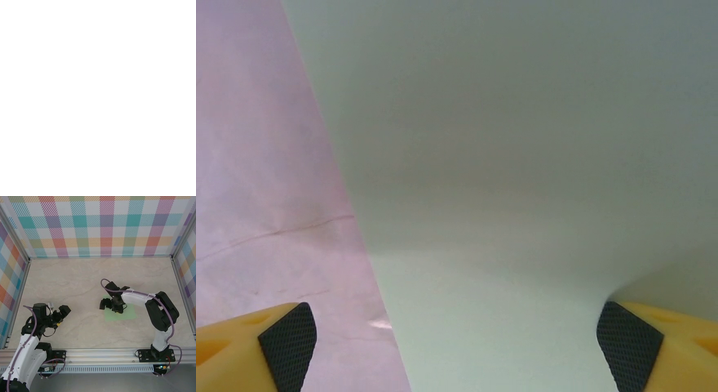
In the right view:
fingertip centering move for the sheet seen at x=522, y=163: 1.6 cm right / 4.5 cm up
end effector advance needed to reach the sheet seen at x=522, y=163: 0.8 cm
